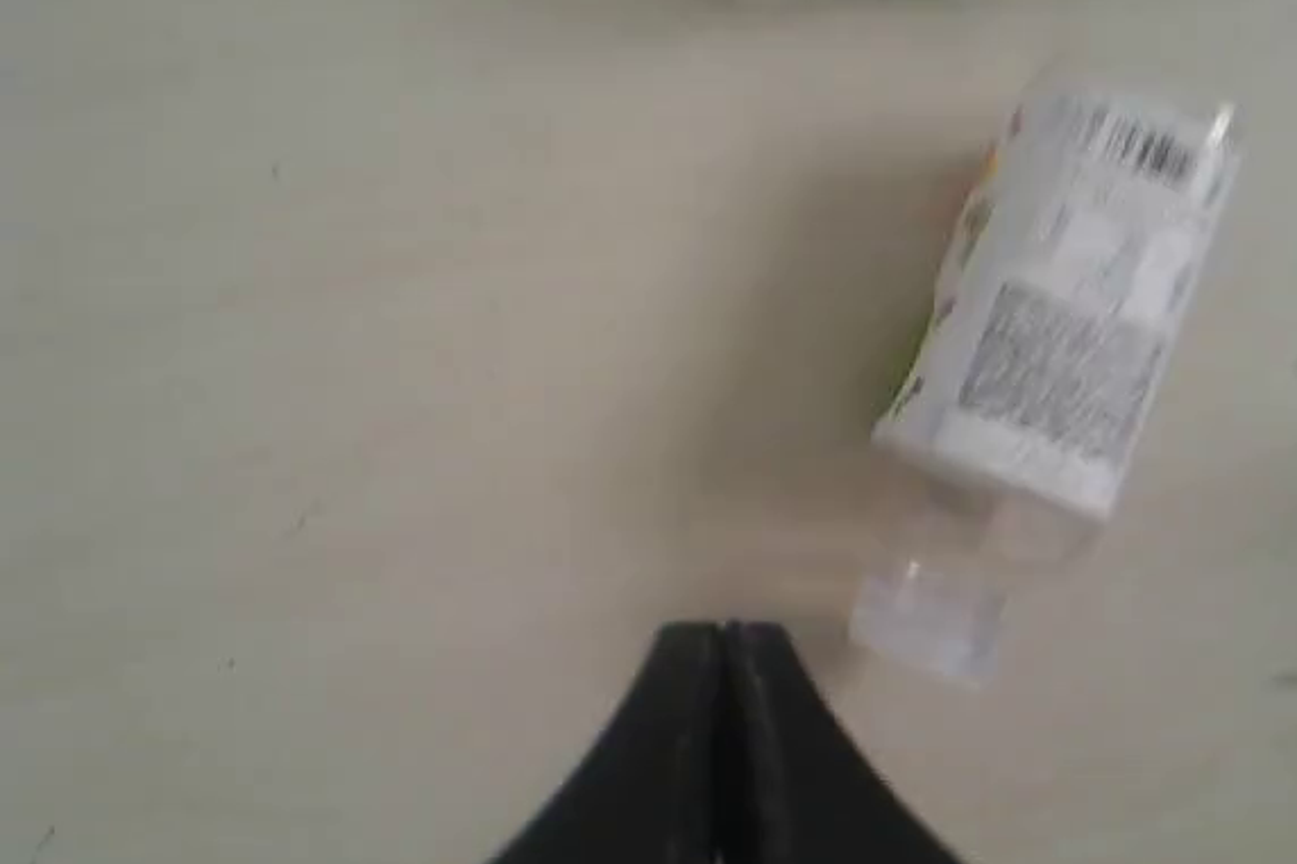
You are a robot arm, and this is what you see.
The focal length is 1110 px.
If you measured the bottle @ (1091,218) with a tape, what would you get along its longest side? 0.173 m
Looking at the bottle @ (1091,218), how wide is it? 0.059 m
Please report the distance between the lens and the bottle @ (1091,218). 0.289 m
